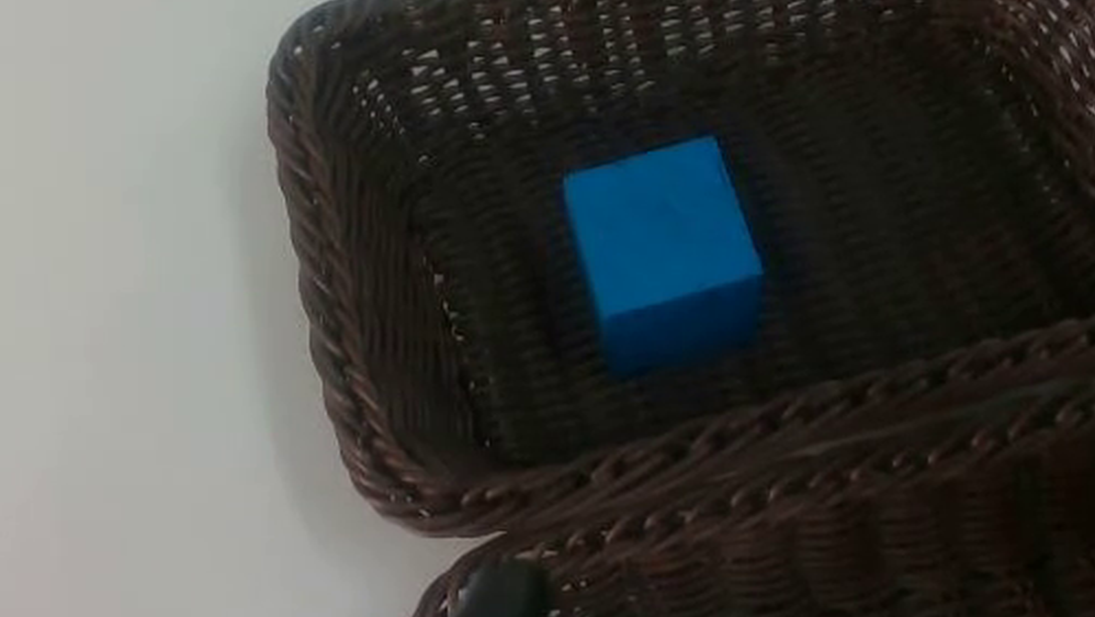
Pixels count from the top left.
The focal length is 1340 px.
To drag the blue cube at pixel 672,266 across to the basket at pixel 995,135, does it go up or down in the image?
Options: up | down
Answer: up
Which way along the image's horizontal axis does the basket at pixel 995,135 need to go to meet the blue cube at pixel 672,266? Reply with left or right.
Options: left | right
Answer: left
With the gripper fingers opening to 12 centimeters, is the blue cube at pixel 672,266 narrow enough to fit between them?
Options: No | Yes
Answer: Yes
